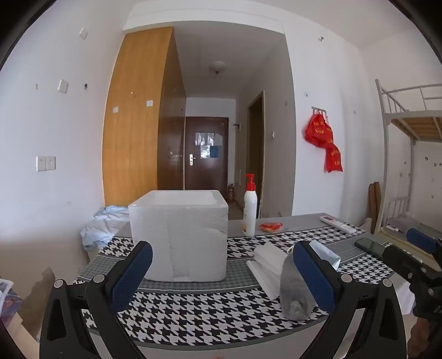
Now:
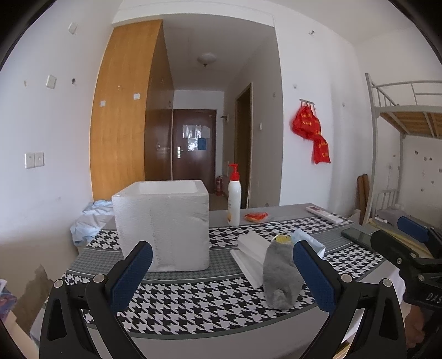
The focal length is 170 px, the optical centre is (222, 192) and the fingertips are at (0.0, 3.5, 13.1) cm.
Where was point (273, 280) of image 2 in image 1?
[290, 292]
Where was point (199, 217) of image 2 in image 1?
[218, 229]
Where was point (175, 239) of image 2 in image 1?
[192, 250]
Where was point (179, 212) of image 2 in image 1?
[197, 223]
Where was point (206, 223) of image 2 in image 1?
[225, 235]
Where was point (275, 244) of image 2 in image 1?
[291, 255]
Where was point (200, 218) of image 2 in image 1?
[218, 230]
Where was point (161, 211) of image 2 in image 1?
[178, 222]
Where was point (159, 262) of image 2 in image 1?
[174, 273]
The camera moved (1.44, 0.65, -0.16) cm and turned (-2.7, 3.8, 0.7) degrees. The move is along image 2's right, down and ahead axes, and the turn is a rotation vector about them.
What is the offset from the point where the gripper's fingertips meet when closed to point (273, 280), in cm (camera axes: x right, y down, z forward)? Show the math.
In image 1: (290, 292)
Lens distortion: too large to triangulate
Depth: about 25.3 cm
Right of the camera: about 8.8 cm
Down from the camera: about 15.1 cm
From the fingertips = (right, down, depth) - fingertips = (8.8, 15.1, 25.3) - (0.0, 3.5, 13.1) = (8.8, 11.6, 12.2) cm
Would closing now pinch that exact spot? no
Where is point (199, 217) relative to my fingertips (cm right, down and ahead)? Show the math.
In image 1: (218, 229)
Lens distortion: small
Without the rotation = (218, 229) rotated by (2.7, -3.8, -0.7) degrees = (207, 221)
Disparity in x = 207 - 199 = 8 px, too small to triangulate
Depth: about 29.7 cm
Right of the camera = (x - centre x) * depth / focal length = (199 - 222) * 29.7 / 170 = -4.0 cm
Down from the camera = (y - centre y) * depth / focal length = (217 - 192) * 29.7 / 170 = 4.4 cm
From the fingertips = (right, down, depth) - fingertips = (-4.0, 4.4, 29.7) - (0.0, 3.5, 13.1) = (-4.0, 0.9, 16.6) cm
Would closing now pinch that exact spot? no
